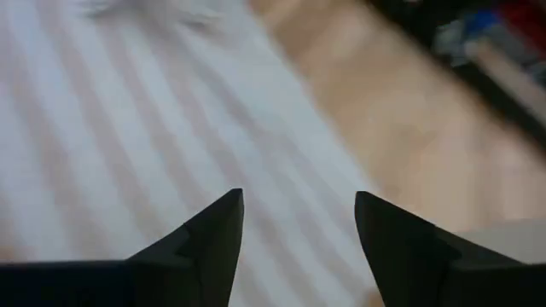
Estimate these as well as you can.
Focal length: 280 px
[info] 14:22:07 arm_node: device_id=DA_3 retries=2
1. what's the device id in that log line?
DA_3
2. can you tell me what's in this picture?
it's a blurry view of a pale striped cloth on a light wooden surface, with two black gripper fingers at the bottom and some dark, red and blue things in the top right corner.
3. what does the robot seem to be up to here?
it looks like the gripper is handling or moving over a striped cloth on a table.
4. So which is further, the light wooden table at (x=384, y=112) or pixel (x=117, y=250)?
For the light wooden table at (x=384, y=112) versus pixel (x=117, y=250), the deeper object is the light wooden table at (x=384, y=112).
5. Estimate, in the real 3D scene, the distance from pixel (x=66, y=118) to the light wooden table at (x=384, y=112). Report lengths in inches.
The straight-line distance between pixel (x=66, y=118) and the light wooden table at (x=384, y=112) is 12.3 inches.
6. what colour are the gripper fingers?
black
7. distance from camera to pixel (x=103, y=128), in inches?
Along the camera's viewing axis, pixel (x=103, y=128) is 7.5 inches out.
